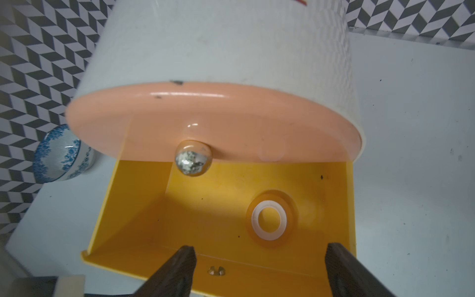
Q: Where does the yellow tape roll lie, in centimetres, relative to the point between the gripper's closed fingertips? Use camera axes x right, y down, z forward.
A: (2.1, 0.5, 10.2)
